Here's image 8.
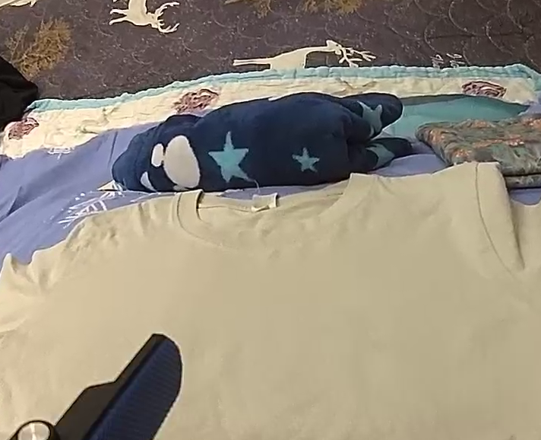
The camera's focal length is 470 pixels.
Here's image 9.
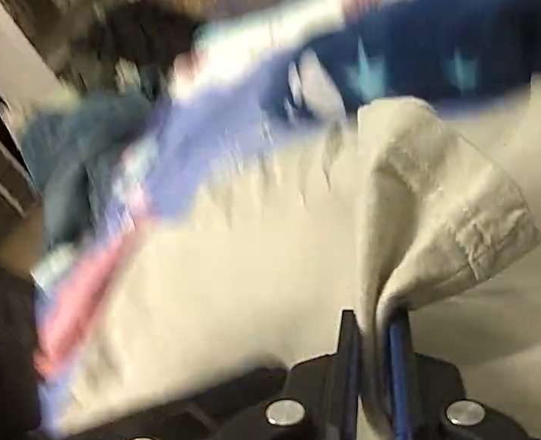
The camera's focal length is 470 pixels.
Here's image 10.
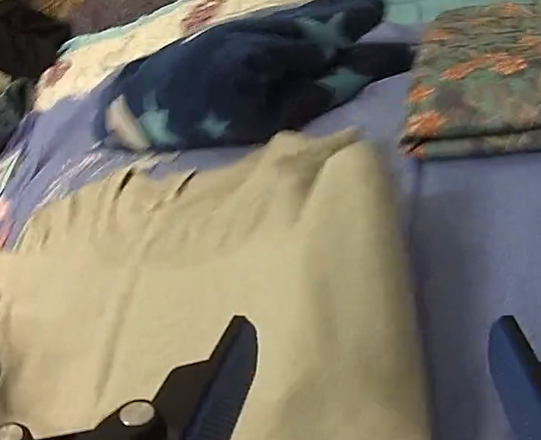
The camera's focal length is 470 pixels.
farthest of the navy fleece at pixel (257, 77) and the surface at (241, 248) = the navy fleece at pixel (257, 77)
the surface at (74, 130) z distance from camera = 78.0 cm
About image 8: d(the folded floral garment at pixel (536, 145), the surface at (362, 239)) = 20.6 cm
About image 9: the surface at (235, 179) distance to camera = 39.1 cm
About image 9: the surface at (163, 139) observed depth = 95.0 cm
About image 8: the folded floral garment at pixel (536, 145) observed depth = 39.3 cm
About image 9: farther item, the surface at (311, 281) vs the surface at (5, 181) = the surface at (5, 181)
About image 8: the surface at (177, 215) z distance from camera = 44.7 cm
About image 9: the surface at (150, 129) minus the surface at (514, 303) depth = 84.1 cm
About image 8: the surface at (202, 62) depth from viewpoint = 106.1 cm
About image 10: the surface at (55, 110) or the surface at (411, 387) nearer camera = the surface at (411, 387)
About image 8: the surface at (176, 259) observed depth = 38.1 cm
